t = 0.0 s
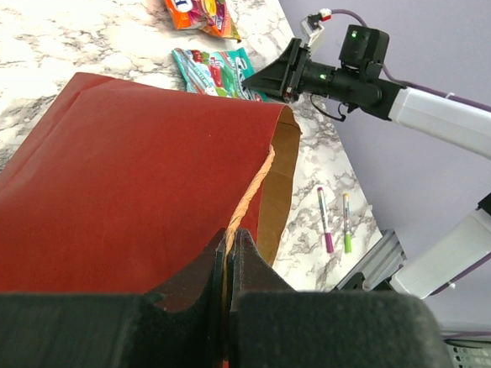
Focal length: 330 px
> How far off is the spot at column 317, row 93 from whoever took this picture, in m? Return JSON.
{"answer_m": 0.605}
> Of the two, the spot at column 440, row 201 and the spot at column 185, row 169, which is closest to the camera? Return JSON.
{"answer": "spot at column 185, row 169"}
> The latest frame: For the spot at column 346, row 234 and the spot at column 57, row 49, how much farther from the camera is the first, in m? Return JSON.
{"answer_m": 0.286}
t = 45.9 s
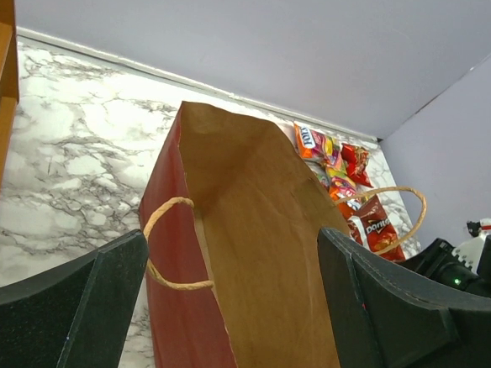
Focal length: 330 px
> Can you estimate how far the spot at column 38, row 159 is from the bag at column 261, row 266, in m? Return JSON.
{"answer_m": 0.380}
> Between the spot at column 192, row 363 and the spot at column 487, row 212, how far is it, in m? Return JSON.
{"answer_m": 0.807}
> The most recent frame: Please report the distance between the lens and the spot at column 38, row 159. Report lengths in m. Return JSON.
{"answer_m": 0.511}
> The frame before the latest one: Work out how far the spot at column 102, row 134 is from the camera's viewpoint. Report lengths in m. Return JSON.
{"answer_m": 0.250}
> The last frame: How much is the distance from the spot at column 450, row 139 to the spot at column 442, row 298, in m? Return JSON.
{"answer_m": 0.991}
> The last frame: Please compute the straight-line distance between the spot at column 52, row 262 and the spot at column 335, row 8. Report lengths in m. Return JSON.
{"answer_m": 0.686}
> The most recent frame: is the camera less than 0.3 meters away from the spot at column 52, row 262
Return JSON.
{"answer": false}
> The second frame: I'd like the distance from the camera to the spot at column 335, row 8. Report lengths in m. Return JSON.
{"answer_m": 0.676}
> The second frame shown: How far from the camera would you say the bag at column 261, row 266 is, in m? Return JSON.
{"answer_m": 0.476}
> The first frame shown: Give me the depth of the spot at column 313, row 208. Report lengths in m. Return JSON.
{"answer_m": 0.688}
